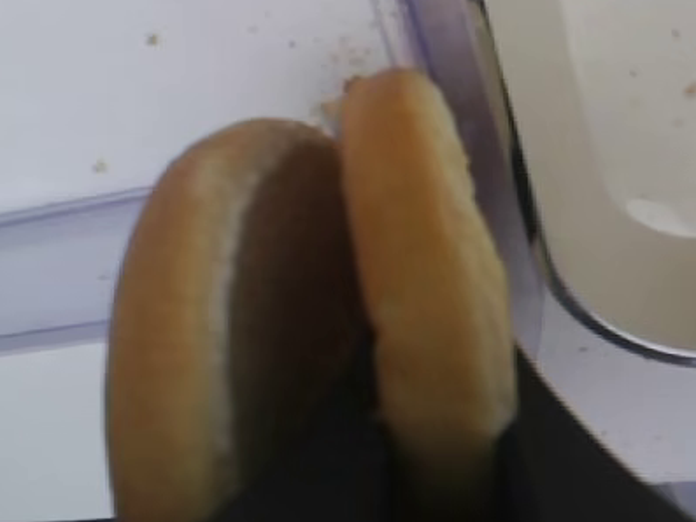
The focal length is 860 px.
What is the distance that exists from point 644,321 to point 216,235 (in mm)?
81

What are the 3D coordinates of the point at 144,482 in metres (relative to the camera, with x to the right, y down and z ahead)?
(-0.021, 0.023, 0.094)

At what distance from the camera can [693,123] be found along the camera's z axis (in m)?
0.145

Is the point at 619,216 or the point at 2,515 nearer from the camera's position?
the point at 619,216

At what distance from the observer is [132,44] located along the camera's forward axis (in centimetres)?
16.5

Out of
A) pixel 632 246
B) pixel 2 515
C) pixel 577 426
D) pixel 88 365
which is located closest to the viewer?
pixel 577 426

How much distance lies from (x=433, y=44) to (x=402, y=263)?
0.224 feet

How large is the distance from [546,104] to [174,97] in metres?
0.072

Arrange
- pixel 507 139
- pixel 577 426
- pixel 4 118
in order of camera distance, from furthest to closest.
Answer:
pixel 4 118 → pixel 507 139 → pixel 577 426

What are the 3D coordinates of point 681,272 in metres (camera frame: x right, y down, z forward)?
(0.061, 0.002, 0.153)

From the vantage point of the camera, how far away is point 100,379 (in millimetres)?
222

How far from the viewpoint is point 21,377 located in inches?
8.98

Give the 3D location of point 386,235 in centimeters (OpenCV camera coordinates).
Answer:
(0.4, -0.3, 9.7)

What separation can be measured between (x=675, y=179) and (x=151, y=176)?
105mm

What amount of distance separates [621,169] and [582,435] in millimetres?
78

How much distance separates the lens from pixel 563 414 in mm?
91

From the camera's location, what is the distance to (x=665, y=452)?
19.5 centimetres

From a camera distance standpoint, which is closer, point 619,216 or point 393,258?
point 393,258

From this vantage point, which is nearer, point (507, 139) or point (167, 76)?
point (507, 139)

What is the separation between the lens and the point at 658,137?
5.82 inches

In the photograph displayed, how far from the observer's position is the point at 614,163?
15.3cm

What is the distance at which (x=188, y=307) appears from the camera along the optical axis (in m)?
0.098

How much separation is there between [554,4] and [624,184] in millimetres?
37
